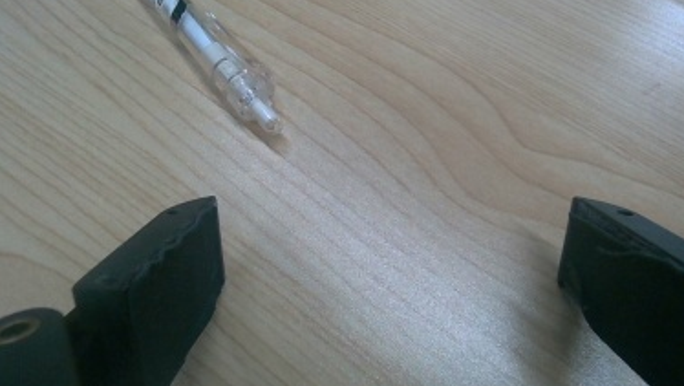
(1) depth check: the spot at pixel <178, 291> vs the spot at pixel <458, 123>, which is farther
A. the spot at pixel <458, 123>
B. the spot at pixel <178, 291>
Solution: A.
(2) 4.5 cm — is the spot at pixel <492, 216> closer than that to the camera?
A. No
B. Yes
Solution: A.
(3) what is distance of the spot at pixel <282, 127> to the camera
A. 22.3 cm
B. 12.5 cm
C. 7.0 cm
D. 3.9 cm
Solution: B.
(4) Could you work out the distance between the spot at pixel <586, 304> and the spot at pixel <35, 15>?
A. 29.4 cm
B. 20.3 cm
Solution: B.
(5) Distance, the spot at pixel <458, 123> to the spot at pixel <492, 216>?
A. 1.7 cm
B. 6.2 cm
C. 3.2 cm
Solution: C.
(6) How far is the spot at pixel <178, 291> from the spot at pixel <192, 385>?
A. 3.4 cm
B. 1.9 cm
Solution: A.
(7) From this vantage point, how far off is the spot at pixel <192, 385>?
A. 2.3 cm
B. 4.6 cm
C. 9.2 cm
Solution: C.
